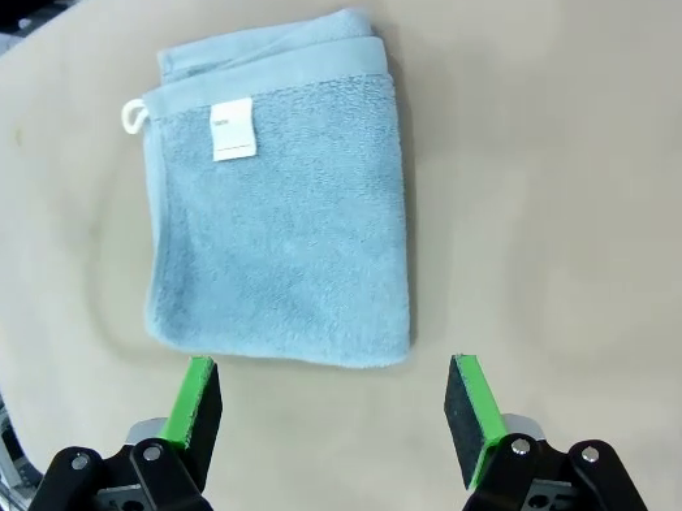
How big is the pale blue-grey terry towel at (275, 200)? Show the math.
Physical size ≈ 19.4 cm
Edge pixels: (273, 26), (277, 356)
Size in pixels = √((277 − 273)² + (356 − 26)²) = 330 px
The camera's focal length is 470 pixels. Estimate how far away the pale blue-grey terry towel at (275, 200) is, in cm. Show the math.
Distance from the camera = focal length × physical size ÷ size in pixels = 470 × 19.4 ÷ 330 = 27.6 cm
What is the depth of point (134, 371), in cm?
39.2
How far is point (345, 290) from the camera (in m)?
0.253
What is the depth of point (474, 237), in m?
0.229
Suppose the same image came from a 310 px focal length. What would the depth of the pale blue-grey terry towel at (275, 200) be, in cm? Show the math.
Distance from the camera = focal length × physical size ÷ size in pixels = 310 × 19.4 ÷ 330 = 18.2 cm
